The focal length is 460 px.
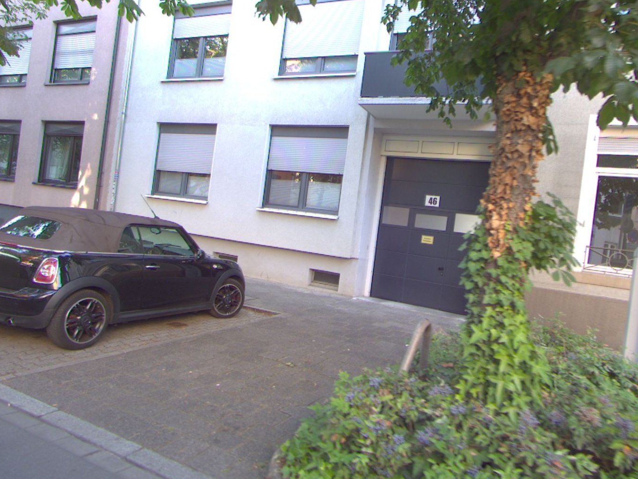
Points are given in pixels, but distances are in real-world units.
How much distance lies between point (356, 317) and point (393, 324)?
647mm

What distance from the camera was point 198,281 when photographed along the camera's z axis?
6737 mm

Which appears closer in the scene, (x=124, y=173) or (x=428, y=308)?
(x=428, y=308)

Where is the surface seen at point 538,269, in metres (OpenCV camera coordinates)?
(1.39, 0.18, 2.81)

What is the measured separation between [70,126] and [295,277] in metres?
9.14

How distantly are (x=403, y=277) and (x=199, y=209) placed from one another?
5437 mm

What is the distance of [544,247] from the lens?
2815mm

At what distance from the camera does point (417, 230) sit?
9.74 meters

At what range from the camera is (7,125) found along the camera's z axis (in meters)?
16.6

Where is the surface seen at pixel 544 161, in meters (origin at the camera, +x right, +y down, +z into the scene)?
(1.40, -0.47, 2.75)

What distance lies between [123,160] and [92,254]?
29.4ft

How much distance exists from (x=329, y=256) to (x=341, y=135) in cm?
255

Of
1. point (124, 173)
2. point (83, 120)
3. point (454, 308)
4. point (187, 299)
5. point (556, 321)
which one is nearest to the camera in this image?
point (556, 321)

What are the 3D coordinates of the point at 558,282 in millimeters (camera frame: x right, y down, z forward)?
(1433, 246, 2640)

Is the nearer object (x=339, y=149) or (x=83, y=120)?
(x=339, y=149)

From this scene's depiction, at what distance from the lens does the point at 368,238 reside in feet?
32.9

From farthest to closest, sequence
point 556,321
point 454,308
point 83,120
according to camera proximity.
1. point 83,120
2. point 454,308
3. point 556,321

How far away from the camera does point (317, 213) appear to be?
406 inches

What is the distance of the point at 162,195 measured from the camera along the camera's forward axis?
12829 millimetres

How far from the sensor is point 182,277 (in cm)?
641

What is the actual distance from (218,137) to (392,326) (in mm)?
6797

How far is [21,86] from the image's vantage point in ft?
53.4
